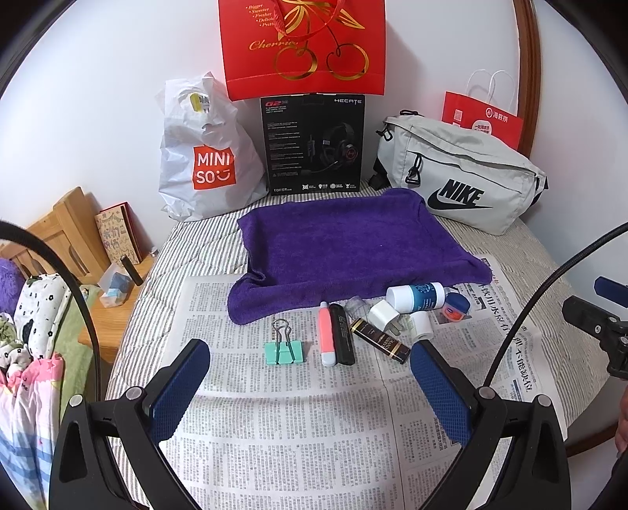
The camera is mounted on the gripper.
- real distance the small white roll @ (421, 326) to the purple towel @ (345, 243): 19.4 centimetres.
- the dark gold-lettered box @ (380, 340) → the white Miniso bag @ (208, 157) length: 41.7 centimetres.
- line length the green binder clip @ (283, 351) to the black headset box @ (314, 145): 41.0 centimetres.
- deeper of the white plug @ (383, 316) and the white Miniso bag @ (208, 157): The white Miniso bag.
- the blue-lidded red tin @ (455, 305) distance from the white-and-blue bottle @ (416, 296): 5.7 centimetres.
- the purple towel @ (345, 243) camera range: 39.9 centimetres.
